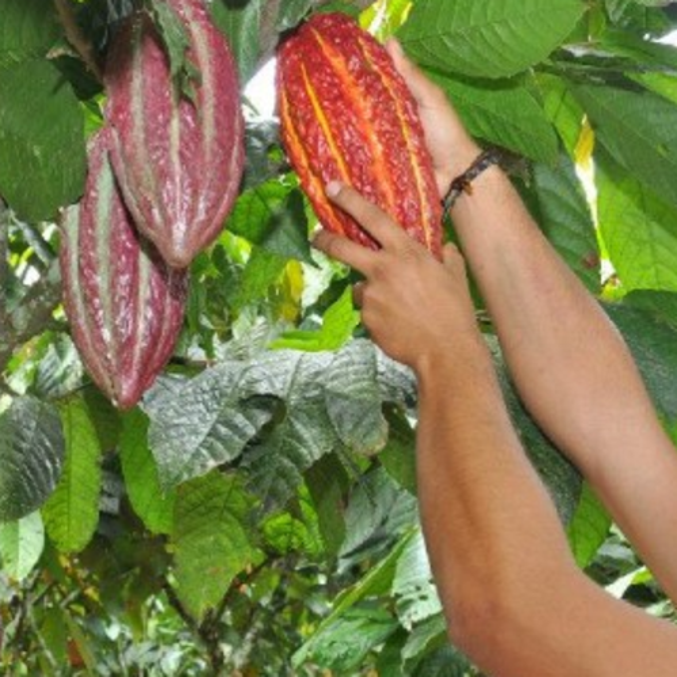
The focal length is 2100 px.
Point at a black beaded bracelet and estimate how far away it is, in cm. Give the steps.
Pixel: (470, 178)
Edge pixels: (443, 207), (496, 148)
Apparent size = sqrt((496 - 443)^2 + (207 - 148)^2) = 79 px
Real size ≈ 6.9 cm
Distance = focal length * real size / apparent size = 2100 * 6.9 / 79 = 183.4 cm
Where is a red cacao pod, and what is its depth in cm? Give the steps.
Pixel: (117, 289)
Edge pixels: (92, 140), (136, 402)
Apparent size = sqrt((136 - 92)^2 + (402 - 140)^2) = 266 px
Real size ≈ 19.1 cm
Distance = focal length * real size / apparent size = 2100 * 19.1 / 266 = 150.8 cm
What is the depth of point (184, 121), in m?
1.437
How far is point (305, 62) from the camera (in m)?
1.583
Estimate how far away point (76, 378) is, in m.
2.041
